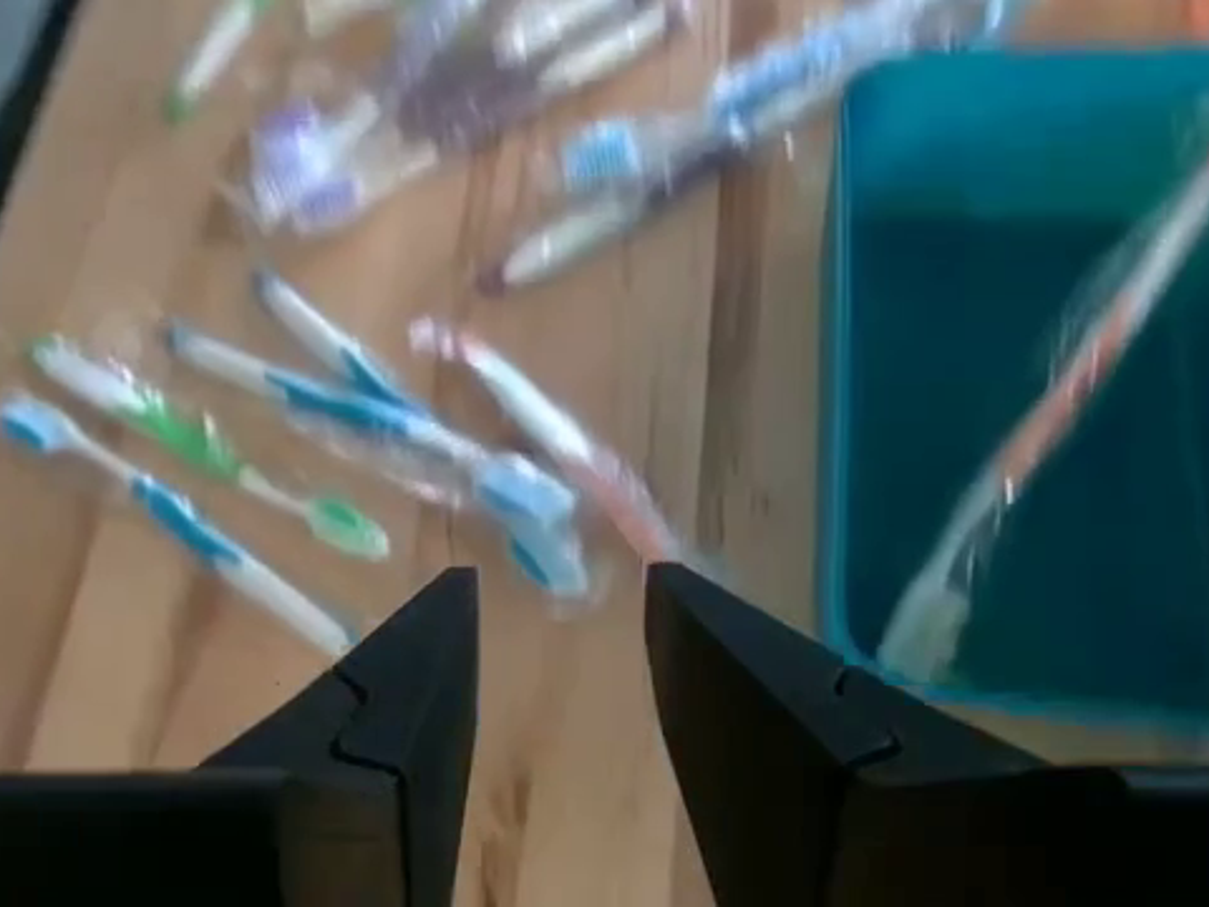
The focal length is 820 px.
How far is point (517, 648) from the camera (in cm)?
25.9
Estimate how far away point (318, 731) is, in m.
0.062
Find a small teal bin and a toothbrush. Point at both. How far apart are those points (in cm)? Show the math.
Small teal bin: at (1016, 152), depth: about 24.3 cm
Toothbrush: at (104, 386), depth: about 31.3 cm
Gap in the image plane: about 31.4 cm
Depth gap = 31.3 - 24.3 = 7.0 cm
Total distance = sqrt(gap in the image plane^2 + depth gap^2) = sqrt(31.4^2 + 7.0^2) = 32.2 cm
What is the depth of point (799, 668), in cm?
7.3
